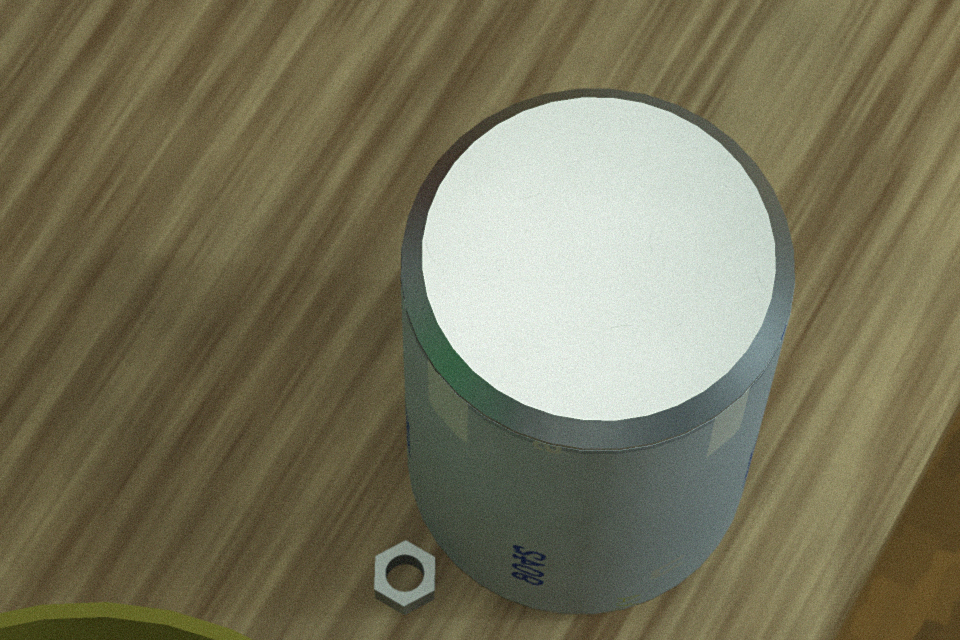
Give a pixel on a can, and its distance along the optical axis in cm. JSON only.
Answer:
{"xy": [589, 345], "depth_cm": 55.5}

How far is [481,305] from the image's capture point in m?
0.56

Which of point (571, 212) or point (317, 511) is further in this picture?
point (317, 511)

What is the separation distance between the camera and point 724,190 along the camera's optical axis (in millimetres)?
568

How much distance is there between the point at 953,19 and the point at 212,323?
18.8 centimetres

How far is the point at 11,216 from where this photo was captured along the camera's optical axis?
685 mm

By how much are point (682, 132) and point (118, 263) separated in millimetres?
163

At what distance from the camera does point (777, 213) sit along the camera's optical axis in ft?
1.86

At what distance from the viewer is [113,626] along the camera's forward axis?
0.59 meters

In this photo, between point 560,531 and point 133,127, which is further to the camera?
point 133,127

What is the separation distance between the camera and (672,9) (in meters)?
0.71

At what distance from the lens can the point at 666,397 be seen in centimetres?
55.1

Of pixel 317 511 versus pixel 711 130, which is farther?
pixel 317 511

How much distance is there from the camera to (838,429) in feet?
2.19

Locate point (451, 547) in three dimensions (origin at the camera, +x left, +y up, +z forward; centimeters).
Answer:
(0.6, -4.8, 64.2)

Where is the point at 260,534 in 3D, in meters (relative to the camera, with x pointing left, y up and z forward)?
(0.048, -0.047, 0.656)

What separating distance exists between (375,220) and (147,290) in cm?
5.4

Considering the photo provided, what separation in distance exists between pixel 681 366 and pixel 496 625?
116 mm
